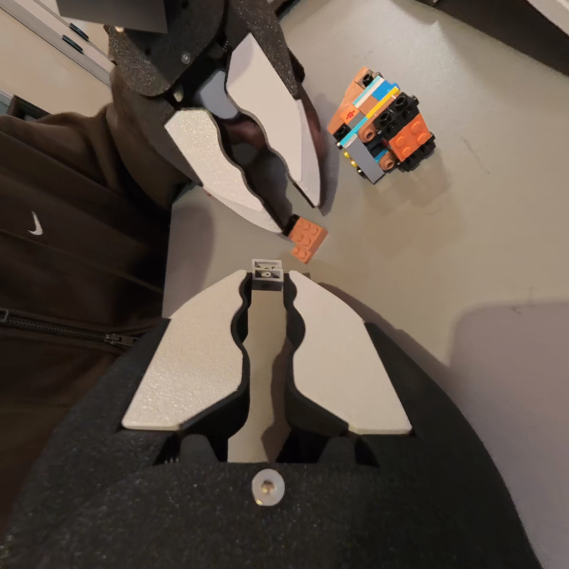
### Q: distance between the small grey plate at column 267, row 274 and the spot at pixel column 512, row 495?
They're about 12.0 cm apart.

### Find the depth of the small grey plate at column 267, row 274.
Looks like 14.1 cm.

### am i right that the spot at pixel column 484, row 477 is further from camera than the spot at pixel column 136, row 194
No

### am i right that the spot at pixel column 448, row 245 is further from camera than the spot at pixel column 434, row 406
Yes

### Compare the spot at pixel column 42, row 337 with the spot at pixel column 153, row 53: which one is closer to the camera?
The spot at pixel column 153, row 53 is in front.

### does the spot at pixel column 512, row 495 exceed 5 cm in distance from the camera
Yes

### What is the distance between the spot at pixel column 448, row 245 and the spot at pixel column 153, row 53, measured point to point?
I get 18.4 cm.

